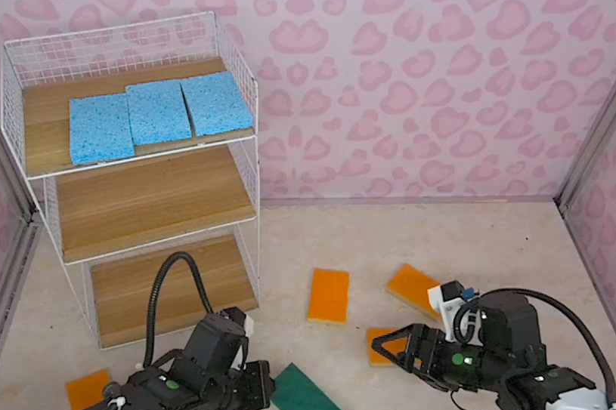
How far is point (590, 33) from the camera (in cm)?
97.8
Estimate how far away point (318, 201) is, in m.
1.250
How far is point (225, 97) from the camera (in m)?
0.766
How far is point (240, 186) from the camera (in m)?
0.903
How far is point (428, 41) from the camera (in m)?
0.989
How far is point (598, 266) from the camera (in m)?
1.169
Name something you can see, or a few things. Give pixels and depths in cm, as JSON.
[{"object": "orange sponge near shelf", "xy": [329, 291], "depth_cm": 107.3}]
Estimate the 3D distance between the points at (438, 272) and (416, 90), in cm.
35.2
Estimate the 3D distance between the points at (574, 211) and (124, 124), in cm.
100.8
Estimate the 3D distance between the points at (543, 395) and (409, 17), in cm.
65.5
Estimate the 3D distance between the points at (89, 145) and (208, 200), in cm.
23.6
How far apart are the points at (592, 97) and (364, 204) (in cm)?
47.6
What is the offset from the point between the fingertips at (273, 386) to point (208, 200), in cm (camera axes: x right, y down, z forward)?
-10.2, -28.9, 1.9
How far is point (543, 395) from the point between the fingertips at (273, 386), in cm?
39.3
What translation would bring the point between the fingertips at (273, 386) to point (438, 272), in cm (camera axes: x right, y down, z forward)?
32.9, -16.7, 24.2
